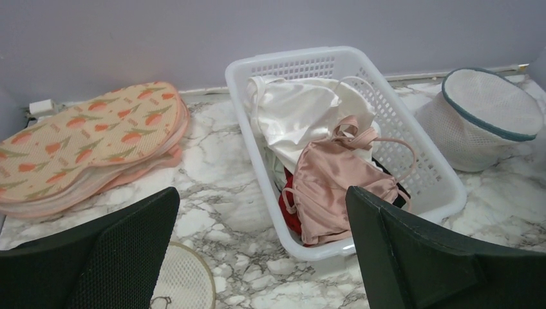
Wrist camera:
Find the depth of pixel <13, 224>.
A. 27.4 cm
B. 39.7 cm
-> B.
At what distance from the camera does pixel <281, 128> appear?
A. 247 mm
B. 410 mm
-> B.
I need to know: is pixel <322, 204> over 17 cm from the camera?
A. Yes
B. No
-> A.
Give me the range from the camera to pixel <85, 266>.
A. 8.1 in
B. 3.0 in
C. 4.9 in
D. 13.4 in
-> B.
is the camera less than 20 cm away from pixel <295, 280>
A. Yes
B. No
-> B.
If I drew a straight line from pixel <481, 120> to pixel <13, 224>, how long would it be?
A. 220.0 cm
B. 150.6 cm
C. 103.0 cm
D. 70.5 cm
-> D.
